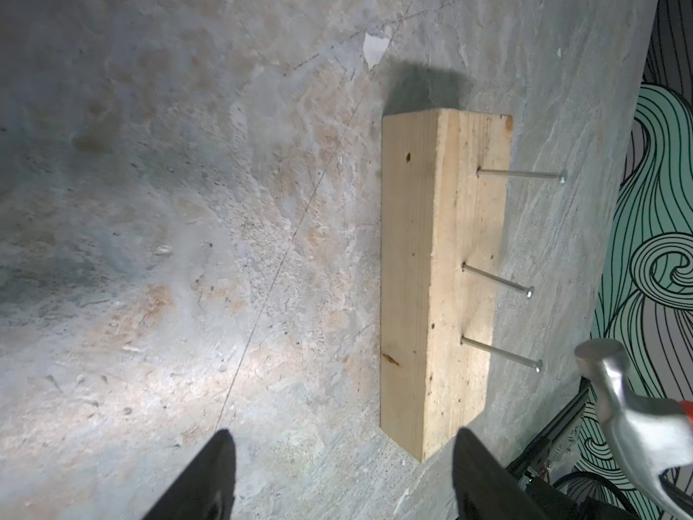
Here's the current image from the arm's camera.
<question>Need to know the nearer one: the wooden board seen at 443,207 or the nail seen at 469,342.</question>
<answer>The wooden board.</answer>
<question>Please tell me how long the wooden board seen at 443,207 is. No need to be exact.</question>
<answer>20 centimeters.</answer>
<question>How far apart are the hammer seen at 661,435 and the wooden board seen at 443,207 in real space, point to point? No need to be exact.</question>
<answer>16 centimeters.</answer>
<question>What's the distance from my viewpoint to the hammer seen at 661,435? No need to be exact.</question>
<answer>17 centimeters.</answer>
